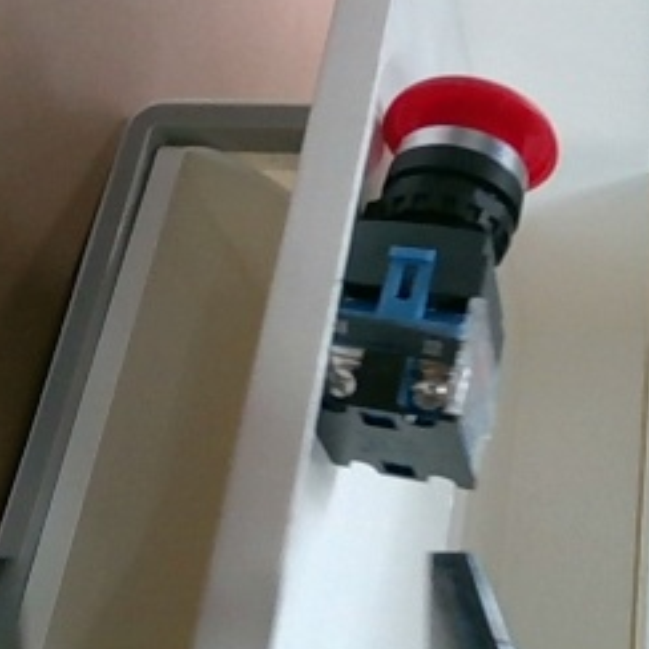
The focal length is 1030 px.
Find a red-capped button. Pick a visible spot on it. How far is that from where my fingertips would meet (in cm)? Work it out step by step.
Where the fingertips would meet: pixel (228, 603), depth ≈ 16.4 cm
Red-capped button: pixel (440, 102), depth ≈ 22.1 cm
Ahead = object depth − fingertip depth = 22.1 − 16.4 = 5.7 cm
Right of the fingertips ≈ 4.2 cm
Down from the fingertips ≈ -8.6 cm
Straight-line distance = √(ahead² + right² + down²) = √(5.7² + 4.2² + (-8.6)²) = 11.1 cm
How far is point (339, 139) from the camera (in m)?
0.200
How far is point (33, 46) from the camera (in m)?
0.356
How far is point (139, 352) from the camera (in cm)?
38.9
